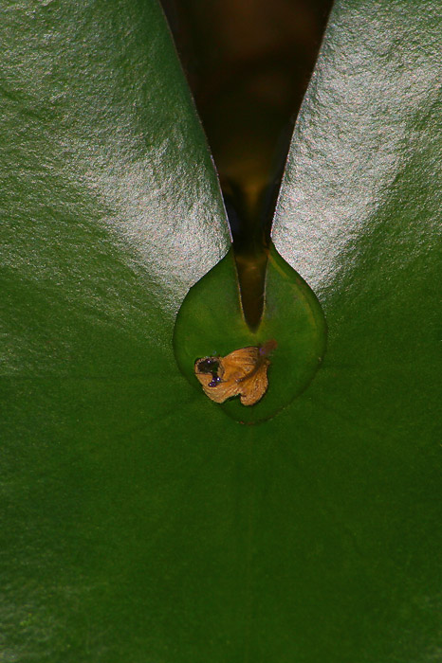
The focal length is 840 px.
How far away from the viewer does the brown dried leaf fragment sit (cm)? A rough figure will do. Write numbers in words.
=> Fifteen centimetres
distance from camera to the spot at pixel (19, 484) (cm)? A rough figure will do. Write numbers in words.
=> Fifteen centimetres
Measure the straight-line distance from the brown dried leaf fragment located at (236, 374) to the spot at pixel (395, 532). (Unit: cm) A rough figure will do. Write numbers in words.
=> Four centimetres
